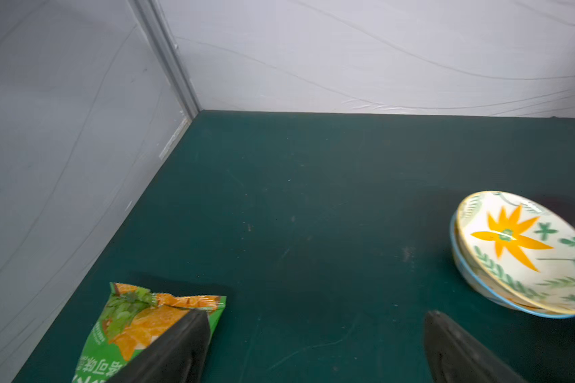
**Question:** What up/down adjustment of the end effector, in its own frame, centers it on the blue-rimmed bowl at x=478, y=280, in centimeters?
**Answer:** You'd move 7.1cm down.

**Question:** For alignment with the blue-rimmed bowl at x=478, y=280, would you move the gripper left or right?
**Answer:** Right.

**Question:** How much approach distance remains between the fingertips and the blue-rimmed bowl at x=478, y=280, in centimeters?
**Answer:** 9.1cm more.

